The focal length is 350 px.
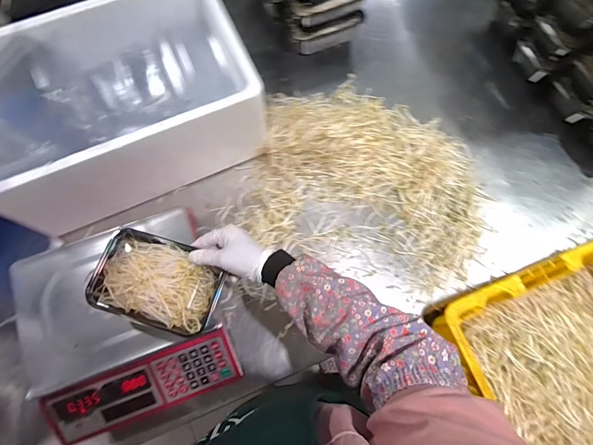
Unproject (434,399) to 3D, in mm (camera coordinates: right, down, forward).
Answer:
(116, 149, 297)

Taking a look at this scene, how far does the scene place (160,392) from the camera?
1.886 feet

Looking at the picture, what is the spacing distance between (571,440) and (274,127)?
77.1 centimetres

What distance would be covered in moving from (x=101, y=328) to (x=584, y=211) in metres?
0.95

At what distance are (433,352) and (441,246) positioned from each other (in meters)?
0.39

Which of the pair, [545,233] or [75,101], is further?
[545,233]

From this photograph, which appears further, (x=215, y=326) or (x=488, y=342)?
(x=488, y=342)

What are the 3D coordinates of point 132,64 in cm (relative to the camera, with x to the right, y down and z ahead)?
(-30.3, -29.2, 65.3)

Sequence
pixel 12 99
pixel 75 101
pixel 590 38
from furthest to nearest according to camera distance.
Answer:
1. pixel 590 38
2. pixel 75 101
3. pixel 12 99

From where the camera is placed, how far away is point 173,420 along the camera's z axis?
593mm

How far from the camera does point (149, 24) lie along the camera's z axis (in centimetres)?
68.9

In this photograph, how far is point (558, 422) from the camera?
60.5cm

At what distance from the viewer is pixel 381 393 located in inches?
13.73

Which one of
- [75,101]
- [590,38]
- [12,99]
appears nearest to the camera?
[12,99]

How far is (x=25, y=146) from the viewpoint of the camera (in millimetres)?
543

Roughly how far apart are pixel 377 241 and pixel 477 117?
0.40 m

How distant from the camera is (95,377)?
0.55 meters

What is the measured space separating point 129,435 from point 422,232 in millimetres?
641

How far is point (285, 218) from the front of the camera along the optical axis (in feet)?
2.33

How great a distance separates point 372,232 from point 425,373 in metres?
0.39

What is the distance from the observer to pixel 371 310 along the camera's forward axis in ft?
1.39

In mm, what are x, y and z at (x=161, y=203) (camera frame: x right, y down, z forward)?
(-278, -39, 732)

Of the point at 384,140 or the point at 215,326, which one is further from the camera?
the point at 384,140
